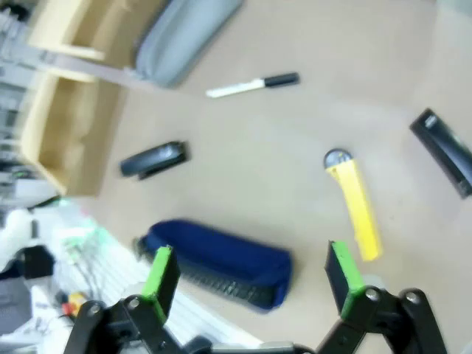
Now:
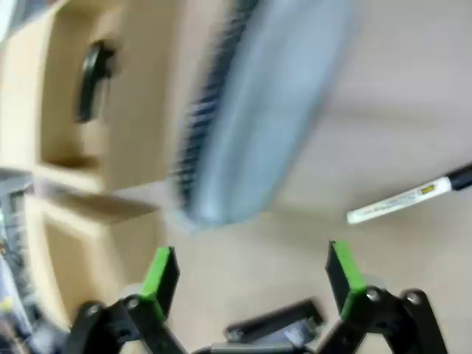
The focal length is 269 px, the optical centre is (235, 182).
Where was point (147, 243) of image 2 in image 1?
[114, 101]
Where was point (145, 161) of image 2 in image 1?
[133, 57]
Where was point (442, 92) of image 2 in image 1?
[281, 45]
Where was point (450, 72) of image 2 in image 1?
[290, 37]
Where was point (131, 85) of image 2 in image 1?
[142, 18]
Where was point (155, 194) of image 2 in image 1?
[130, 80]
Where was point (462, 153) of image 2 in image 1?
[282, 73]
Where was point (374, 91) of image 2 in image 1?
[247, 41]
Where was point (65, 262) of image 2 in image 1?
[56, 116]
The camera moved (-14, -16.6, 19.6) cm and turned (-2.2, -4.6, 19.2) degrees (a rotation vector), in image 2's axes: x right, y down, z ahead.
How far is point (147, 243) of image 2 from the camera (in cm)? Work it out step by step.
In image 1: (114, 101)
Lens distortion: too large to triangulate
Estimated depth ≈ 29.4 cm
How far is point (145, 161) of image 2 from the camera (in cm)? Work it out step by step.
In image 1: (133, 57)
Lens distortion: too large to triangulate
Estimated depth ≈ 27.5 cm
